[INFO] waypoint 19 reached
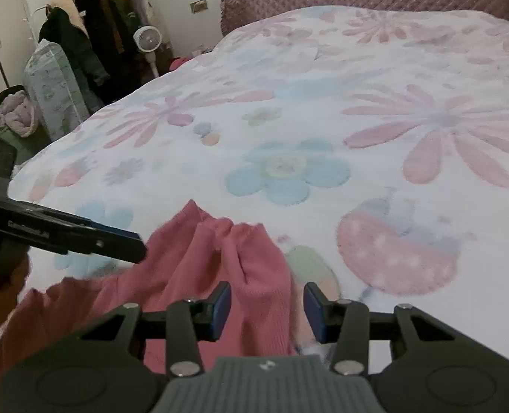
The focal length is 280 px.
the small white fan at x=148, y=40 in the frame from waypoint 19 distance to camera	188.7cm
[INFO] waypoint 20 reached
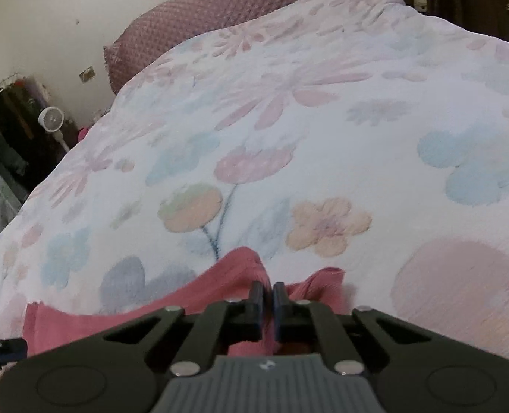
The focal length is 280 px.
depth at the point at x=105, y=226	39.5cm
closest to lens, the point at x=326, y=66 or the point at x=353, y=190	the point at x=353, y=190
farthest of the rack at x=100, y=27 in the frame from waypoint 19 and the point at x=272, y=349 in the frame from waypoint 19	the rack at x=100, y=27 in the frame from waypoint 19
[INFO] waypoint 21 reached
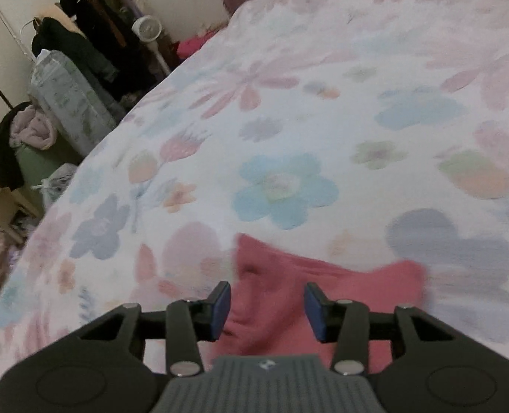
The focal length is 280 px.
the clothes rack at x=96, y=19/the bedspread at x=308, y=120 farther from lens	the clothes rack
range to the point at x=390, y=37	59.0cm
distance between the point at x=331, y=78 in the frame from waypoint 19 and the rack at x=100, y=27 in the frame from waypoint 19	212.2cm
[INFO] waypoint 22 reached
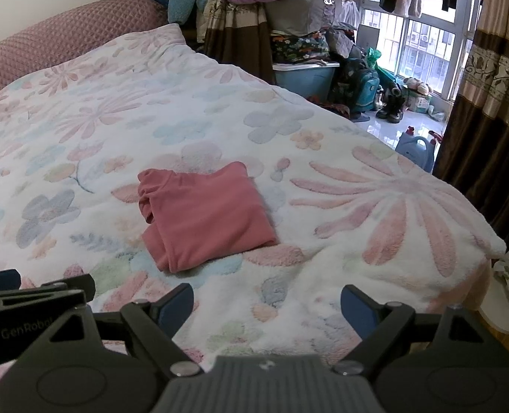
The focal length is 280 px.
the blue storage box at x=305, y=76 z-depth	221.7cm
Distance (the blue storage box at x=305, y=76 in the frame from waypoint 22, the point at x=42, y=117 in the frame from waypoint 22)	202.2cm
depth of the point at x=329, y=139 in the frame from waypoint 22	60.4cm
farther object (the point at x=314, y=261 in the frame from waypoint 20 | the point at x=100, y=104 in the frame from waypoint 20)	the point at x=100, y=104 in the frame from waypoint 20
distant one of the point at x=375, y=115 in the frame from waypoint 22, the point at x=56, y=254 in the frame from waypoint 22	the point at x=375, y=115 in the frame from waypoint 22
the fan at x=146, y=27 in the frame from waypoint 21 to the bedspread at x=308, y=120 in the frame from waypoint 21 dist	213.2cm
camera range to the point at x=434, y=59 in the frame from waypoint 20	40.3cm
